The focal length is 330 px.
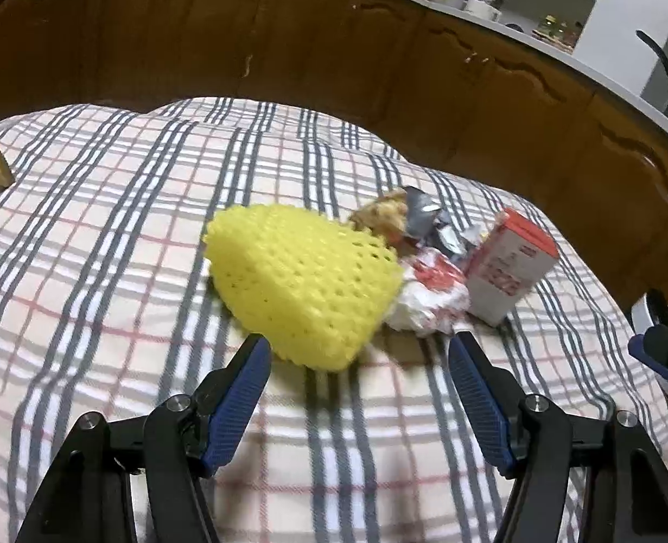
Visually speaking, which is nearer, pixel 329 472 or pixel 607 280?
pixel 329 472

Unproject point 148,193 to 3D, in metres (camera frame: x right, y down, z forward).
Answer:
(-0.153, -0.062, 0.241)

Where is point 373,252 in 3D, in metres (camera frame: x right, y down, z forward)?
(0.019, -0.010, 0.166)

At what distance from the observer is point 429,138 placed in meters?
1.217

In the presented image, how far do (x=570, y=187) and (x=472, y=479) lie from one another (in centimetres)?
84.4

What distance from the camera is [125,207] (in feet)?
0.733

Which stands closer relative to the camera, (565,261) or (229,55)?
(565,261)

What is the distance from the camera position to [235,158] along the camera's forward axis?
30.0 centimetres

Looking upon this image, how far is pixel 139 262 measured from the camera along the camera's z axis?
0.198 metres

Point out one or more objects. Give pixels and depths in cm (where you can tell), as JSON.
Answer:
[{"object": "crumpled red-and-white wrapper", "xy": [433, 291], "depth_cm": 18.8}, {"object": "plaid tablecloth", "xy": [101, 275], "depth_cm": 18.1}, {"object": "yellow foam net", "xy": [303, 286]}, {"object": "red-topped carton", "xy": [509, 269], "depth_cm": 21.5}, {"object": "silver-and-brown wrapper", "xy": [406, 215], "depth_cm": 19.8}]

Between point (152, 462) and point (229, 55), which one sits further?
point (229, 55)

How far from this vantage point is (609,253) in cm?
61.7

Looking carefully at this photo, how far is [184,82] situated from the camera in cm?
109.2

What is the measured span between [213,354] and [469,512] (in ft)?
0.557

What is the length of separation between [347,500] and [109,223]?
0.237m

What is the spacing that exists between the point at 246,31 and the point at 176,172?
3.727ft

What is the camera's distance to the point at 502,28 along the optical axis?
77.8 centimetres

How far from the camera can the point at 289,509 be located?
0.419 ft
